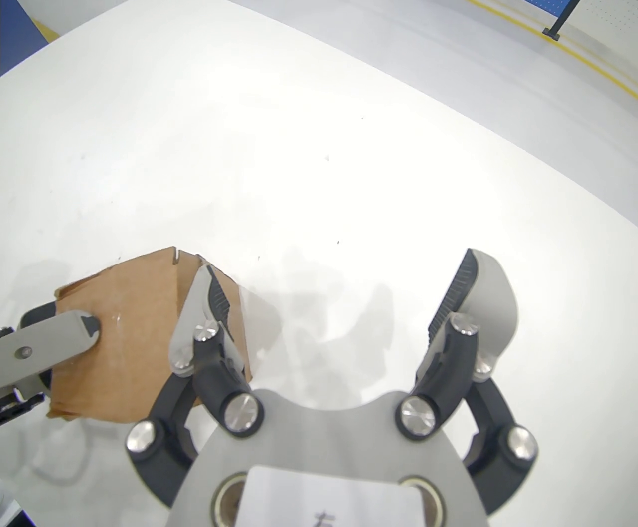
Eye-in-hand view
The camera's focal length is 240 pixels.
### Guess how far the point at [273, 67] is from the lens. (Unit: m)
The point at [273, 67] has a depth from the camera of 0.334 m.

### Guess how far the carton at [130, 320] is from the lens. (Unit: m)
The carton at [130, 320] has a depth from the camera of 0.120 m.

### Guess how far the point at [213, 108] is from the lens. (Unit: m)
The point at [213, 108] has a depth from the camera of 0.295 m.

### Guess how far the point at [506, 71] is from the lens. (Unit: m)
The point at [506, 71] has a depth from the camera of 1.495 m.

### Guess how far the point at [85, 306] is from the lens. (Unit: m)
The point at [85, 306] has a depth from the camera of 0.125 m.

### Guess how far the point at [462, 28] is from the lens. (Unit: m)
The point at [462, 28] has a depth from the camera of 1.675 m.

